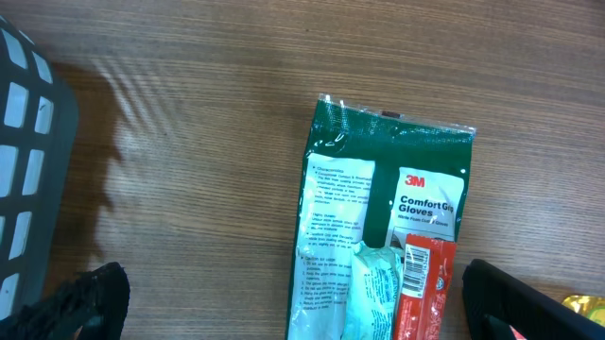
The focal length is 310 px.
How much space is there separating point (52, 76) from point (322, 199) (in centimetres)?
20.4

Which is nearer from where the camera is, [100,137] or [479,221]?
[100,137]

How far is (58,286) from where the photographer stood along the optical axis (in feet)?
0.727

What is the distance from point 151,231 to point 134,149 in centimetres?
6.4

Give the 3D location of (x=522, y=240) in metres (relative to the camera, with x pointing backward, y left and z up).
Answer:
(-0.266, -0.191, -0.061)

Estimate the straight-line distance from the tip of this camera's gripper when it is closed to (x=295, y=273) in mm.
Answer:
137

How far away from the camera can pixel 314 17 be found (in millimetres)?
254

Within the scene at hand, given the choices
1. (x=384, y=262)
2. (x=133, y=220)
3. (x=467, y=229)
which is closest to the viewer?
(x=384, y=262)

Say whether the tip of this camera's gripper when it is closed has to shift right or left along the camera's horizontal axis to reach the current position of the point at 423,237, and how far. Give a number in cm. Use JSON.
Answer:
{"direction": "right", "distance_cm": 8.1}

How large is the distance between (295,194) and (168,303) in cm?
12.6

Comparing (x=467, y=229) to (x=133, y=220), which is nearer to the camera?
(x=133, y=220)

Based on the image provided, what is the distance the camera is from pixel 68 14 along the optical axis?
231 millimetres

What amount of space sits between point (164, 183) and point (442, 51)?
25.7 centimetres

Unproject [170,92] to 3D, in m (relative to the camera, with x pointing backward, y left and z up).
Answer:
(-0.237, 0.104, 0.061)

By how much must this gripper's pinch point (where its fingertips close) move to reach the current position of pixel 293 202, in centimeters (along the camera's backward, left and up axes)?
(-14.9, 0.7, 0.8)

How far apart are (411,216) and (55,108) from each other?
0.865 ft

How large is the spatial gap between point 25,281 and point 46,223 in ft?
0.127

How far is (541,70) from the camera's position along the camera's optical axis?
0.905 feet

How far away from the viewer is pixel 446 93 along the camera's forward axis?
0.264m

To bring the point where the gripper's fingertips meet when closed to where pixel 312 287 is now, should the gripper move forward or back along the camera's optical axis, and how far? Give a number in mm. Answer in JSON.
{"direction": "forward", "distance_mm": 128}

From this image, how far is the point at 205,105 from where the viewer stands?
24.0 cm

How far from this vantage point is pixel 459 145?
249 mm

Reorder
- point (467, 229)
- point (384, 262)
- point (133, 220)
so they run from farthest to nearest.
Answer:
point (467, 229)
point (133, 220)
point (384, 262)

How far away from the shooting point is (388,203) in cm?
23.6

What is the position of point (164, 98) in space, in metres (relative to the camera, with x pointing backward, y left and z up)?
(-0.237, 0.108, 0.056)

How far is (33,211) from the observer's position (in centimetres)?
19.6

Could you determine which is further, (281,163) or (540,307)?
(281,163)
